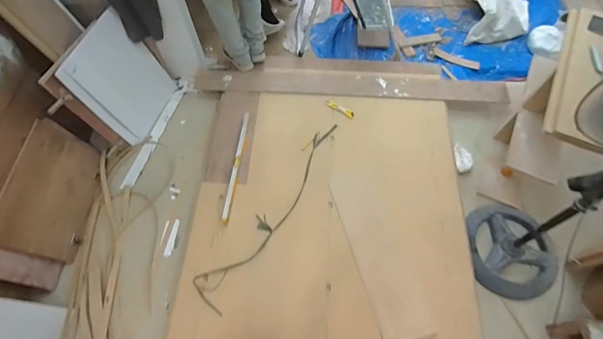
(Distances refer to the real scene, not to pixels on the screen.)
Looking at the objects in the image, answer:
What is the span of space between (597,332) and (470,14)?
6.078 ft

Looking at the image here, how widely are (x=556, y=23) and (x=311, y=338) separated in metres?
2.386

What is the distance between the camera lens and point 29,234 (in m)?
1.380

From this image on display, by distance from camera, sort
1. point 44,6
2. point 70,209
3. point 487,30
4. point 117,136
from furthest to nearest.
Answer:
point 487,30 > point 117,136 > point 70,209 > point 44,6

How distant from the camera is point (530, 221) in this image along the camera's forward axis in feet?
5.116

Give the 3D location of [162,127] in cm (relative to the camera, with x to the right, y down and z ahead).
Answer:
(-80.5, -24.3, 194.6)

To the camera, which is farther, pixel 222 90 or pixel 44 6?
pixel 222 90

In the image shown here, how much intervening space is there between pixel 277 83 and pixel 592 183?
1.440 m

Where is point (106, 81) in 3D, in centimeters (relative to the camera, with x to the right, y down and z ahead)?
(-93.5, -42.2, 161.6)

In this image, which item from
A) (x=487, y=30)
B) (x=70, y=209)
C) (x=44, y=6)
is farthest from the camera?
(x=487, y=30)

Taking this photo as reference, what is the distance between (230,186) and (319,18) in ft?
4.567

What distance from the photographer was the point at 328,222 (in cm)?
152.1

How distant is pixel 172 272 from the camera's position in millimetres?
1523

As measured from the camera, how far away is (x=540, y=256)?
1.514 m

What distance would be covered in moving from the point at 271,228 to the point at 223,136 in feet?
1.853

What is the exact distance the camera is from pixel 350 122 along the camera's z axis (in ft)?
5.867

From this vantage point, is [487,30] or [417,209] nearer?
[417,209]

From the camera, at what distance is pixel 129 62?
66.60 inches

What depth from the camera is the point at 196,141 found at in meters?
1.817

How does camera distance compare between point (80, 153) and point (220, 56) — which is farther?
point (220, 56)

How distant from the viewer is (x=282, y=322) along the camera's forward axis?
1.382 meters

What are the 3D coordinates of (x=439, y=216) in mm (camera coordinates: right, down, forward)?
(656, 222, 1597)

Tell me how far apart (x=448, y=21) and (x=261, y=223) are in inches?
70.13
